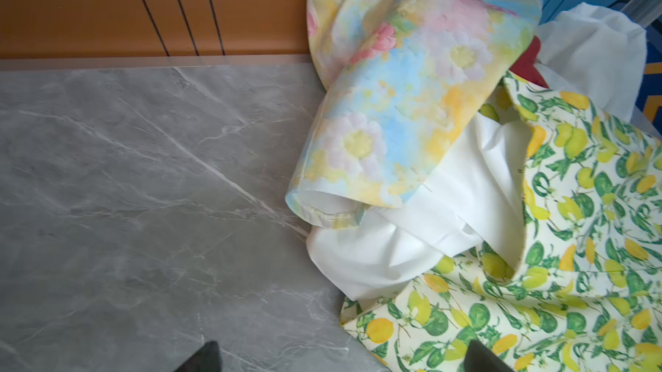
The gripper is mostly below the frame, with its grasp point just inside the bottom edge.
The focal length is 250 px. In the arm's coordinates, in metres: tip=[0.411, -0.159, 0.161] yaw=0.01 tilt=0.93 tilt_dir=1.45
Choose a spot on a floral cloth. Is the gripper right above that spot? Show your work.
Floral cloth: pixel (587, 318)
Where the gripper would land: (314, 350)
Error right in the image ≈ 0.250 m
Error up in the image ≈ 0.023 m
Image right, in the arm's axes = (cos(yaw), sin(yaw)) = (cos(0.01), sin(0.01)) = (1.000, 0.010)
Image up, in the arm's axes = (-sin(yaw), cos(yaw)) = (-0.010, 1.000)
Move = error right × image right + error up × image up = 0.250 × (1.000, 0.010) + 0.023 × (-0.010, 1.000) = (0.250, 0.025) m
Goal = tip + move = (0.411, -0.159) + (0.250, 0.025) = (0.661, -0.134) m
Length of the move = √(0.250² + 0.025²) = 0.251 m
Lined up (within 0.02 m)? 0.251 ≥ 0.02, so no
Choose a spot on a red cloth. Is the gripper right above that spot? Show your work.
Red cloth: pixel (523, 69)
Where the gripper would land: (314, 350)
Error right in the image ≈ 0.182 m
Error up in the image ≈ 0.229 m
Image right, in the arm's axes = (cos(yaw), sin(yaw)) = (cos(0.01), sin(0.01)) = (1.000, 0.010)
Image up, in the arm's axes = (-sin(yaw), cos(yaw)) = (-0.010, 1.000)
Move = error right × image right + error up × image up = 0.182 × (1.000, 0.010) + 0.229 × (-0.010, 1.000) = (0.180, 0.231) m
Goal = tip + move = (0.411, -0.159) + (0.180, 0.231) = (0.591, 0.072) m
Length of the move = √(0.180² + 0.231²) = 0.293 m
Lined up (within 0.02 m)? 0.293 ≥ 0.02, so no
